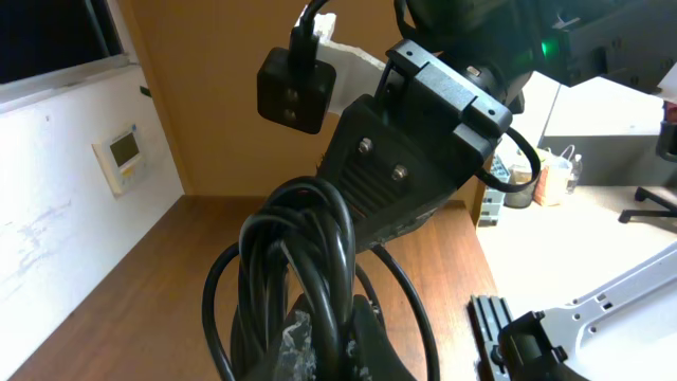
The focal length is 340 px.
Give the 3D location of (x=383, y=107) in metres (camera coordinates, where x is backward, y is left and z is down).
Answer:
(-0.170, -0.022, -0.041)

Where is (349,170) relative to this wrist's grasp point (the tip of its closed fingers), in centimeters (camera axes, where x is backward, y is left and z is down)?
(-7.2, -0.6, -4.4)

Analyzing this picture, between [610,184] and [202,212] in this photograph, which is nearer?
[202,212]

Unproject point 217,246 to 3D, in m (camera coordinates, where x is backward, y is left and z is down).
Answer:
(-0.805, 0.286, 0.129)

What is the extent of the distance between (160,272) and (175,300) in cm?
10.3

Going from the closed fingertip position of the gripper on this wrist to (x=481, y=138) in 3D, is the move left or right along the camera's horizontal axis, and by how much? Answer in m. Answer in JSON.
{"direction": "right", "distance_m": 0.063}

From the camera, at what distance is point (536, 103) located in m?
2.22

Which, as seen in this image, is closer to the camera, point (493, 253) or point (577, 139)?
point (493, 253)

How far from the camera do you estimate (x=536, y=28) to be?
0.625ft

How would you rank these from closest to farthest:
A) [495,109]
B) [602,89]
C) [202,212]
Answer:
[495,109] < [202,212] < [602,89]

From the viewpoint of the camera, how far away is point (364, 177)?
0.17m

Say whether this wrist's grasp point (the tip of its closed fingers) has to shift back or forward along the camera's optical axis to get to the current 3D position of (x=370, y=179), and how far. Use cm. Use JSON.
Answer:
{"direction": "forward", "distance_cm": 7.0}

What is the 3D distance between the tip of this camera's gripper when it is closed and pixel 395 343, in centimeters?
52.3

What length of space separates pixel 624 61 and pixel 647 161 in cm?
291.9

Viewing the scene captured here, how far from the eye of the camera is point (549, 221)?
2.14 metres

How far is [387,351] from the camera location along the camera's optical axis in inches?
2.52

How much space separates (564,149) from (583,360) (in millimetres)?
2452

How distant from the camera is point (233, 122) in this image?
2.926ft

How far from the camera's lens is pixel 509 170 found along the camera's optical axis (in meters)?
2.15

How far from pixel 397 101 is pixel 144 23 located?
86.3 centimetres

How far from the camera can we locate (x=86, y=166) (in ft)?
2.23

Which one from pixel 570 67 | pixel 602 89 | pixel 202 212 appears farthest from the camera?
pixel 602 89

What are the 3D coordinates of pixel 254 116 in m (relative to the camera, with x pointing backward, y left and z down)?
(-0.877, 0.217, -0.190)

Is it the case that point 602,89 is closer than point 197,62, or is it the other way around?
point 197,62

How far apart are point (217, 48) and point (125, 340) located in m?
0.64

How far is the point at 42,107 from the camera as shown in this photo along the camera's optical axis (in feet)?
1.94

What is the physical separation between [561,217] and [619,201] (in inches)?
20.02
